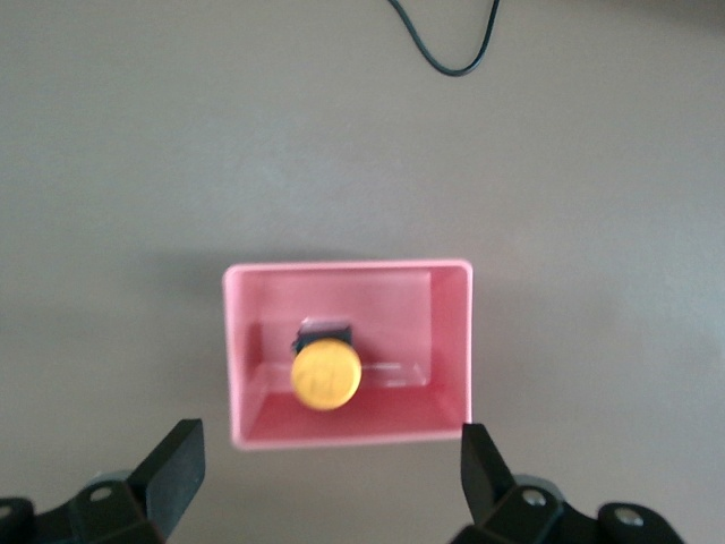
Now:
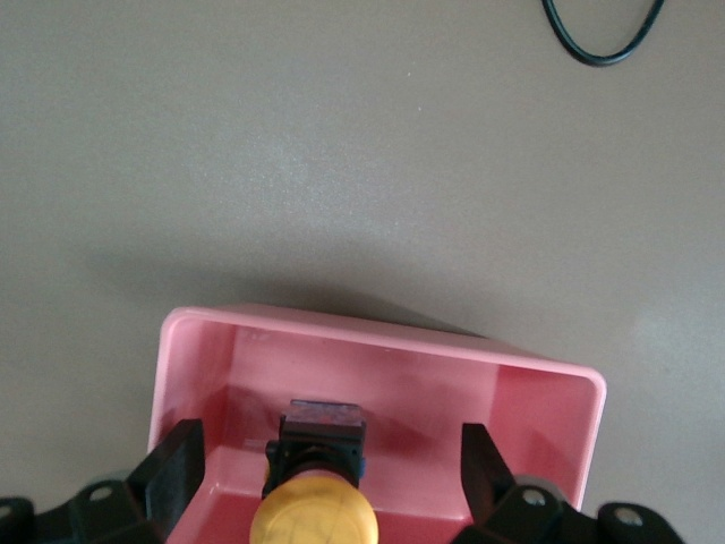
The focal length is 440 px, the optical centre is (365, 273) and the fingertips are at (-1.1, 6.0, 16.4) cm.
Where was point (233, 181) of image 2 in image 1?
[239, 193]
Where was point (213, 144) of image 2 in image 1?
[222, 172]
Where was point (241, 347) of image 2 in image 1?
[268, 292]
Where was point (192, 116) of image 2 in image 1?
[206, 156]
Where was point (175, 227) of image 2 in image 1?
[206, 229]
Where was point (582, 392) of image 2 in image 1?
[462, 275]
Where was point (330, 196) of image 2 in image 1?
[302, 192]
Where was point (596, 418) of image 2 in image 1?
[469, 287]
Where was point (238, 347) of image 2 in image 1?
[266, 293]
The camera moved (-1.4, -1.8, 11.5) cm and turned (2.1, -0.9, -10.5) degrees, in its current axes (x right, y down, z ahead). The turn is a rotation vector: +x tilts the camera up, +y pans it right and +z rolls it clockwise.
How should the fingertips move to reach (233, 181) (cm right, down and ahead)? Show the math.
In image 1: (239, 193)
Lens distortion: small
With the camera's turn undone = (239, 193) rotated by (-2.1, 0.9, 10.5) degrees = (262, 189)
Parallax in x = 262 - 233 = 29 px
Pixels from centre = 262 - 365 = -103 px
Depth = (focal length * move right - pixels from centre * move ahead) / parallax = (440 * (-1.4) - (-103) * 11.5) / 29 = (-616 - (-1184.5)) / 29 = 568.5 / 29 = 19.6 cm
Right of the camera = (x - centre x) * depth / focal length = (233 - 365) * 19.6 / 440 = -5.9 cm
Down from the camera = (y - centre y) * depth / focal length = (181 - 273) * 19.6 / 440 = -4.1 cm
Offset = (right, down, depth) - fingertips = (-5.9, -4.1, 19.6) - (-1.1, 6.0, 16.4) = (-4.8, -10.1, 3.2) cm
Is that point where the fingertips would close? no
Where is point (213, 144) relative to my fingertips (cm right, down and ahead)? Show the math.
In image 1: (222, 172)
Lens distortion: small
With the camera's turn undone = (222, 172) rotated by (-2.1, 0.9, 10.5) degrees = (250, 166)
Parallax in x = 250 - 213 = 37 px
Pixels from centre = 250 - 365 = -115 px
Depth = (focal length * move right - pixels from centre * move ahead) / parallax = (440 * (-1.4) - (-115) * 11.5) / 37 = (-616 - (-1322.5)) / 37 = 706.5 / 37 = 19.1 cm
Right of the camera = (x - centre x) * depth / focal length = (213 - 365) * 19.1 / 440 = -6.6 cm
Down from the camera = (y - centre y) * depth / focal length = (144 - 273) * 19.1 / 440 = -5.6 cm
Offset = (right, down, depth) - fingertips = (-6.6, -5.6, 19.1) - (-1.1, 6.0, 16.4) = (-5.5, -11.6, 2.7) cm
Is that point where the fingertips would close? no
